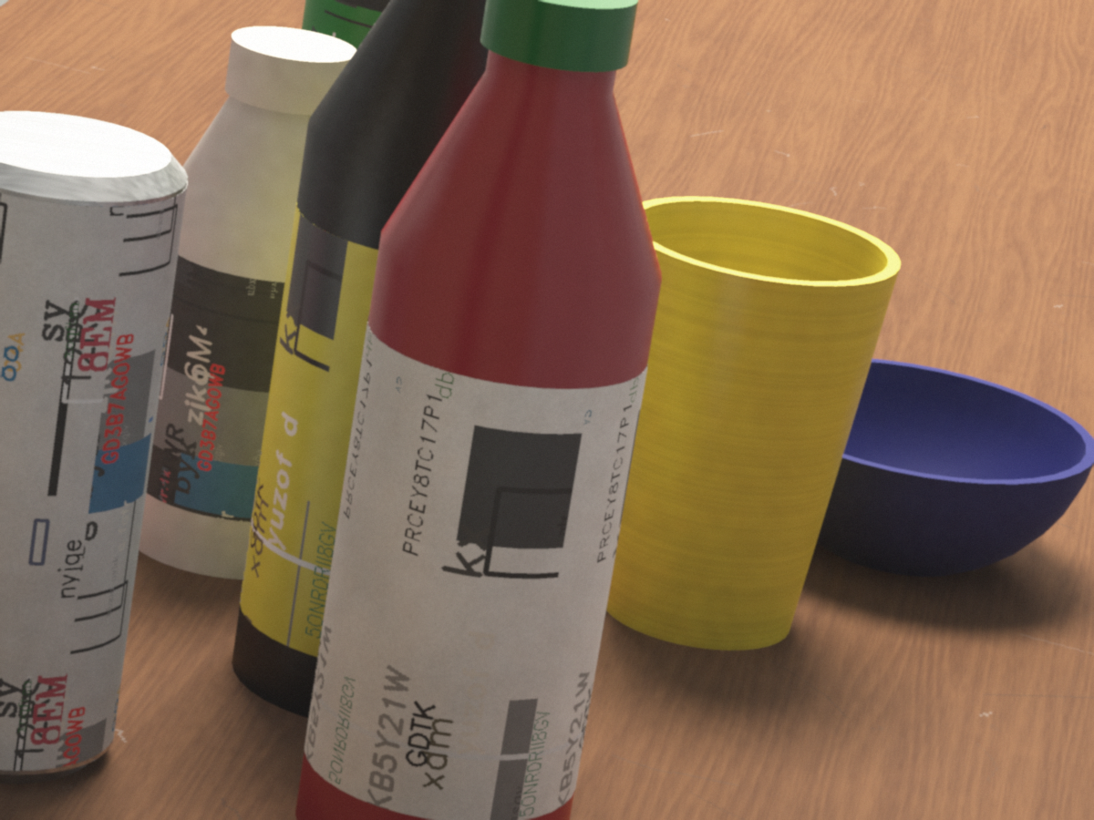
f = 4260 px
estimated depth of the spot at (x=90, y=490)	0.874 m.
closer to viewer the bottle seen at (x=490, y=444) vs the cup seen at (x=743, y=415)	The bottle.
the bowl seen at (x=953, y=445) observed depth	1.150 m.
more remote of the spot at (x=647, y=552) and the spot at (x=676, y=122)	The spot at (x=676, y=122).
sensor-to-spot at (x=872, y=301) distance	1.007 m.
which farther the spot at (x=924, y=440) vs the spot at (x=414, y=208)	The spot at (x=924, y=440).
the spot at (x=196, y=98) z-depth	1.442 m.
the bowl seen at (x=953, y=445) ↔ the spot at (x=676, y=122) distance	0.384 m.
